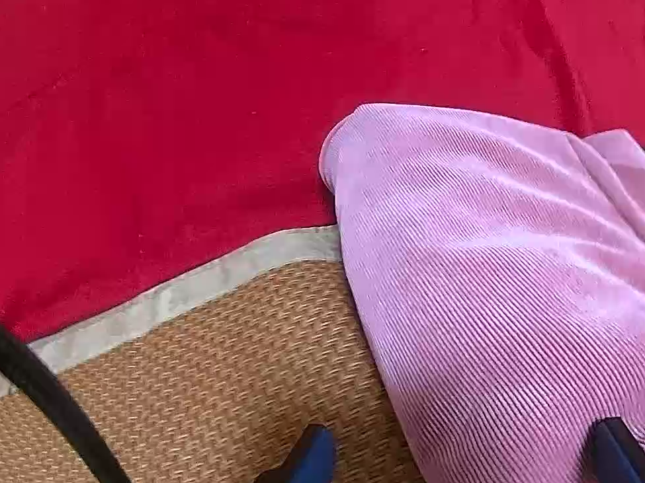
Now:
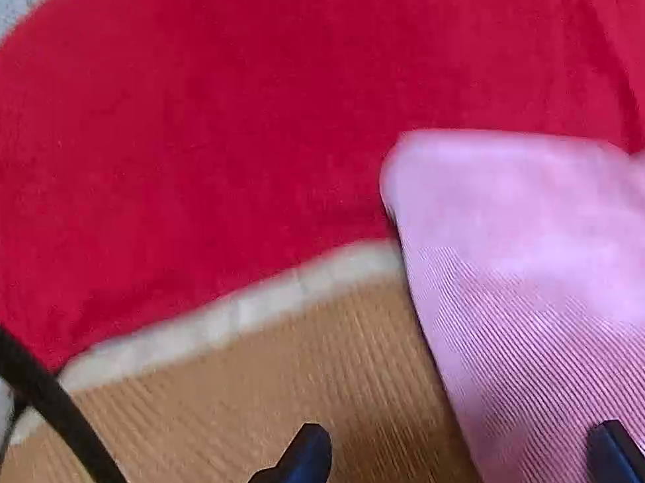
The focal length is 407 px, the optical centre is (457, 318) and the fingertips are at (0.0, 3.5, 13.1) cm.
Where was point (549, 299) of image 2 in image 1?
[511, 286]
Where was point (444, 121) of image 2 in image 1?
[378, 97]
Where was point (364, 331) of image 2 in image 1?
[289, 320]
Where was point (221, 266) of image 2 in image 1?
[143, 257]
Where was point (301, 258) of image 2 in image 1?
[224, 245]
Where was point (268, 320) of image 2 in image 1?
[187, 311]
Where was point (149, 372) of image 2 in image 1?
[68, 369]
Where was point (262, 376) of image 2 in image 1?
[181, 369]
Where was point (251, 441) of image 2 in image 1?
[170, 437]
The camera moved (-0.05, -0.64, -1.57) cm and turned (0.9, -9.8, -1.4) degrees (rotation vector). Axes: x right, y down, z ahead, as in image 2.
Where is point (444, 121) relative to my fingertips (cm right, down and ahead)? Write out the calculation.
Same point in image 1: (378, 97)
Lens distortion: too large to triangulate
Depth by eye ≈ 31.0 cm
Right of the camera ≈ -1.1 cm
Down from the camera ≈ -16.5 cm
From the fingertips = (right, down, depth) - fingertips = (-1.1, -16.5, 31.0) - (0.0, 3.5, 13.1) = (-1.1, -20.0, 17.9) cm
Between the fingers? no
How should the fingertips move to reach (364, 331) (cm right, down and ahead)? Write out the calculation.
Same point in image 1: (289, 320)
Lens distortion: small
With the camera's turn undone = (289, 320) rotated by (-0.9, 9.8, 1.4) degrees = (366, 323)
Shift in y = 323 - 331 = -8 px, too small to triangulate
Depth by eye ≈ 26.9 cm
Right of the camera = (x - centre x) × depth / focal length = (364 - 457) × 26.9 / 407 = -6.1 cm
Down from the camera = (y - centre y) × depth / focal length = (331 - 318) × 26.9 / 407 = 0.9 cm
From the fingertips = (right, down, depth) - fingertips = (-6.1, 0.9, 26.9) - (0.0, 3.5, 13.1) = (-6.1, -2.6, 13.8) cm
Between the fingers? no
